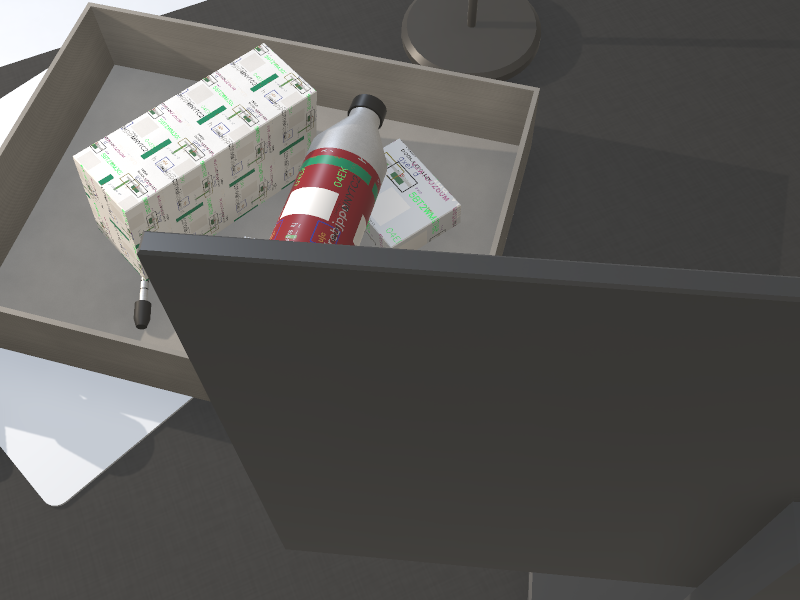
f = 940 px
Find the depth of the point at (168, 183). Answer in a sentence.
The point at (168, 183) sits about 68.1 centimeters away.
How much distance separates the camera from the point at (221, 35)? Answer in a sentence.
The camera is 80.7 centimeters from the point at (221, 35).
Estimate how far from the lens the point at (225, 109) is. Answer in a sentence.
I'd estimate 71.7 centimeters.
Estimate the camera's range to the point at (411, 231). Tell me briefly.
About 75.1 centimeters from the camera.
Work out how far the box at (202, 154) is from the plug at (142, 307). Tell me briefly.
Best guess: 13.4 centimeters.
